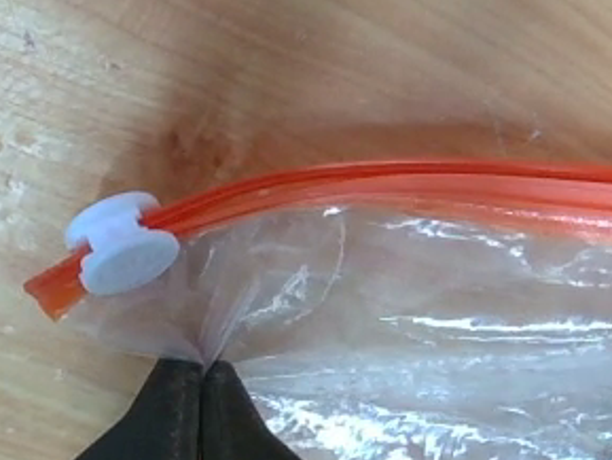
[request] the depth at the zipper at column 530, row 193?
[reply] Approximately 14.4 cm
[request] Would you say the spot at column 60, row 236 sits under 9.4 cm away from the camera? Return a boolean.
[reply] False
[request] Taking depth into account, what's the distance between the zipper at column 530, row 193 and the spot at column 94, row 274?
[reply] Approximately 7.4 cm
